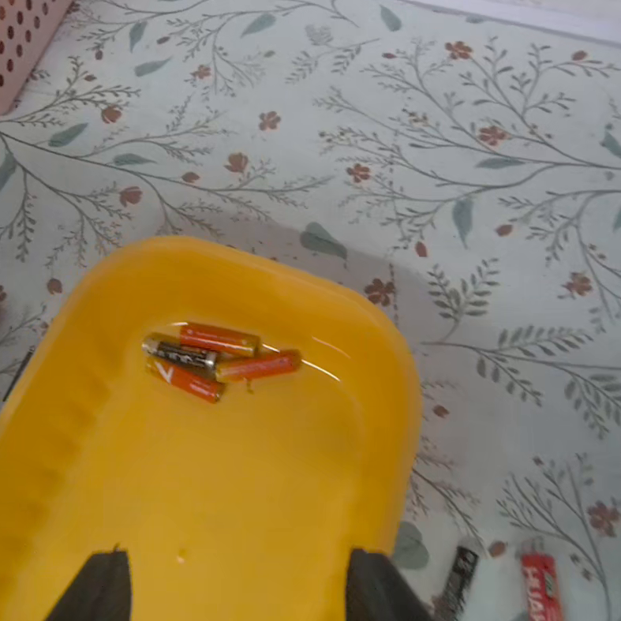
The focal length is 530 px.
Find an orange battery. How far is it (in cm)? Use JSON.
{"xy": [197, 335], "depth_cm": 29.4}
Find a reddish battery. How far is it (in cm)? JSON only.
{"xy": [539, 568], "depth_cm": 22.8}
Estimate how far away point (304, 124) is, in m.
0.370
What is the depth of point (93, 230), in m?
0.350
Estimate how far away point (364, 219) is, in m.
0.330
